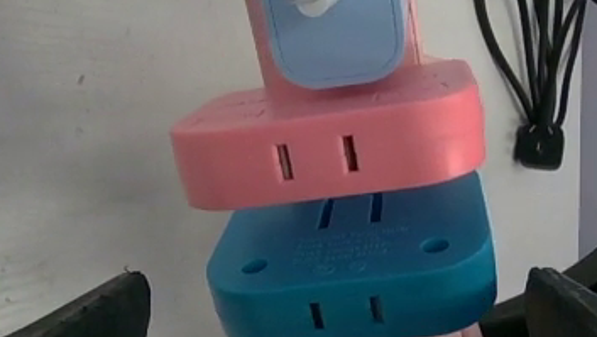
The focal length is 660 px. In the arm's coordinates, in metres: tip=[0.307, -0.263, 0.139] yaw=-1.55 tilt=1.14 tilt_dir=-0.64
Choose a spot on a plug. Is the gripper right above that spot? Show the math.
Plug: pixel (542, 141)
Where the gripper would land: (338, 280)
Error right in the picture ≈ 0.393 m
Error up in the picture ≈ 0.034 m
Picture right, in the arm's axes = (cos(yaw), sin(yaw)) = (cos(-1.55), sin(-1.55)) = (0.021, -1.000)
Picture up, in the arm's axes = (-sin(yaw), cos(yaw)) = (1.000, 0.021)
Move = error right * picture right + error up * picture up = 0.393 * (0.021, -1.000) + 0.034 * (1.000, 0.021) = (0.042, -0.392) m
New position = tip + move = (0.307, -0.263) + (0.042, -0.392) = (0.349, -0.655) m
Length of the move = sqrt(0.042^2 + (-0.392)^2) = 0.394 m
Lined up (within 0.02 m)? 0.394 >= 0.02, so no
